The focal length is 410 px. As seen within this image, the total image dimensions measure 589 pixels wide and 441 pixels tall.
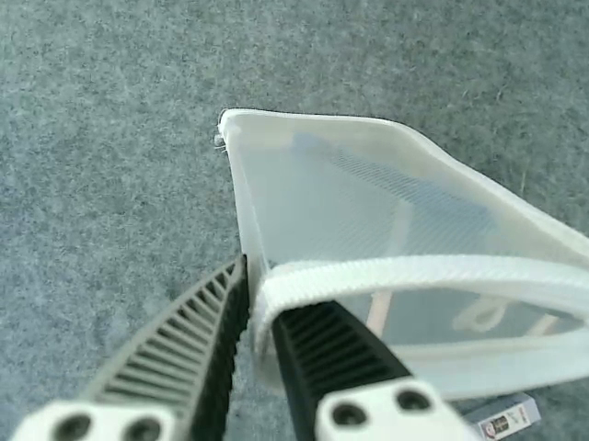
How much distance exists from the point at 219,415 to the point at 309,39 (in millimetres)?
259

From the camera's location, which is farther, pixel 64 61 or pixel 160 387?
pixel 64 61

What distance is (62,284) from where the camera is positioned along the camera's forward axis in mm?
268

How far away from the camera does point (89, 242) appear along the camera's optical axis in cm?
27.1

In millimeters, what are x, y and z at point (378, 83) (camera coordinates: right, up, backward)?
(60, 96, -290)

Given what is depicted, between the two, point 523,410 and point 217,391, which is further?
point 523,410

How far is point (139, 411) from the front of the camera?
0.072m

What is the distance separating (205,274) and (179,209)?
1.81 inches

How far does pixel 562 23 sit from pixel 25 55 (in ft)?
1.237

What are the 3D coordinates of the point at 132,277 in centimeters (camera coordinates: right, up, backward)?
(-10.5, -3.6, -27.1)

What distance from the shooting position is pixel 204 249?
27.4cm

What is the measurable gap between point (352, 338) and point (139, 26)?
0.270 meters

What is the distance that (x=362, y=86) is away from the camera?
28.9 centimetres

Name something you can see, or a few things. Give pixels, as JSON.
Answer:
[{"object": "mesh pouch", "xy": [368, 211]}]

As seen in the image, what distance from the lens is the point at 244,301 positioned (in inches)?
5.03

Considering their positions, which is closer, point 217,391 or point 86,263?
point 217,391

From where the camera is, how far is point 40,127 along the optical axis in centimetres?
27.3

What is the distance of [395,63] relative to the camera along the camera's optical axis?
292 mm
